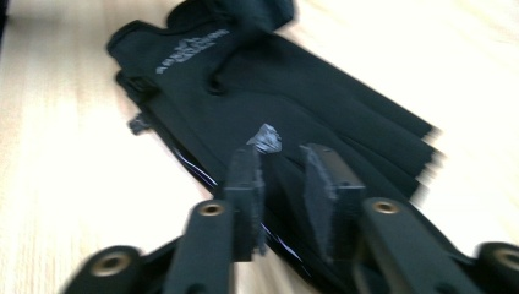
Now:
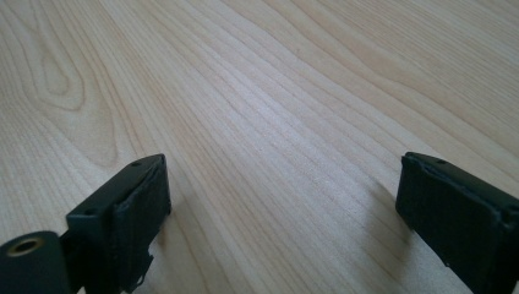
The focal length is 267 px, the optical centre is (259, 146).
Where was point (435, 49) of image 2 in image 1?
out of view
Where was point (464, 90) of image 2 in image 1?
out of view
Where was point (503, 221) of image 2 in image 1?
on the gripper
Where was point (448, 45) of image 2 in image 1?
out of view
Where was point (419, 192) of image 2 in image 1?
on the gripper
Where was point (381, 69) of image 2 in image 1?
out of view
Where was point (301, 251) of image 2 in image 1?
out of view
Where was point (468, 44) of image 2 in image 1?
out of view
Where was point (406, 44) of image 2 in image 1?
out of view
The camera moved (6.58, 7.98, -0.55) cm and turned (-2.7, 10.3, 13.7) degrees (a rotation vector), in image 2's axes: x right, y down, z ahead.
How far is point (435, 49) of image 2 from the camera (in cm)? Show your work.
Same point in image 1: out of view, so can't triangulate
Depth: about 14.1 cm
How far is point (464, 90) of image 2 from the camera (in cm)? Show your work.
Same point in image 1: out of view, so can't triangulate
Depth: about 12.8 cm
